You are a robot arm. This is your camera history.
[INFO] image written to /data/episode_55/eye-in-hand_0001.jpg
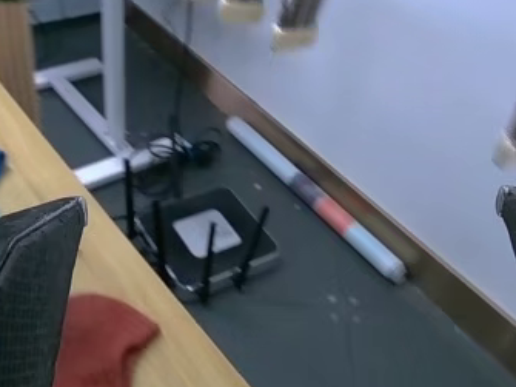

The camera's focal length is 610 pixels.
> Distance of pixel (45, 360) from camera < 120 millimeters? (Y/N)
Y.
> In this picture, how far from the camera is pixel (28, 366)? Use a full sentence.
The distance from the camera to pixel (28, 366) is 80 millimeters.
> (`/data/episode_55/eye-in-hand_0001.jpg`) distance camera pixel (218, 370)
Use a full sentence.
The distance between the lens and pixel (218, 370) is 328 millimeters.
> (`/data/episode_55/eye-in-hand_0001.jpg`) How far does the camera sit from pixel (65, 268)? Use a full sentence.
Measured from the camera, pixel (65, 268) is 98 millimeters away.
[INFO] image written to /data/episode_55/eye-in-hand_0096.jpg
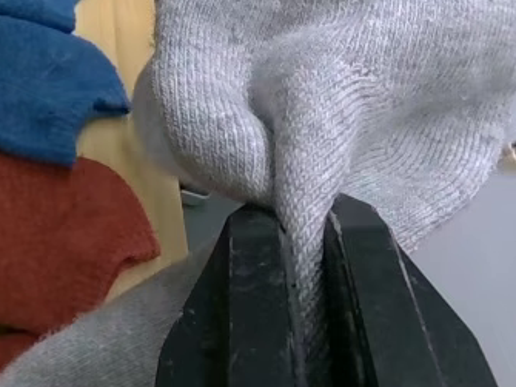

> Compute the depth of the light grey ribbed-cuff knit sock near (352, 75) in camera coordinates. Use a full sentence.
The picture puts the light grey ribbed-cuff knit sock near (352, 75) at a depth of 100 millimeters.
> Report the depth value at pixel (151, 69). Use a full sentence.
The camera is separated from pixel (151, 69) by 106 millimeters.
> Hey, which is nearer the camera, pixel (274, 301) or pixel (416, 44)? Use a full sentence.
Between pixel (274, 301) and pixel (416, 44), the one closer to the camera is pixel (274, 301).
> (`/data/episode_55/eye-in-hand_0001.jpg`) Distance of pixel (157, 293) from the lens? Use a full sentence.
Pixel (157, 293) sits 363 millimeters from the camera.
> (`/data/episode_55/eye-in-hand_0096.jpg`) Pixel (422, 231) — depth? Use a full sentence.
The range from the camera to pixel (422, 231) is 107 millimeters.
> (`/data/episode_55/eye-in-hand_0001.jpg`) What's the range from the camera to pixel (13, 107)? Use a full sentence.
Relative to the camera, pixel (13, 107) sits at a depth of 485 millimeters.
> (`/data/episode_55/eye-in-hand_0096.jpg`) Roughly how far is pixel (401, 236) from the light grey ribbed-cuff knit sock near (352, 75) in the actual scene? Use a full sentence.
In the real scene, pixel (401, 236) and the light grey ribbed-cuff knit sock near (352, 75) are separated by 29 millimeters, point to point.
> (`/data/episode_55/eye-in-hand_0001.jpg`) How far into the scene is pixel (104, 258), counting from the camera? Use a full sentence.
The camera sees pixel (104, 258) at a depth of 380 millimeters.
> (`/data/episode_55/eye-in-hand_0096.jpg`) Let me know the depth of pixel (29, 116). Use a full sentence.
The distance between the camera and pixel (29, 116) comes out to 291 millimeters.
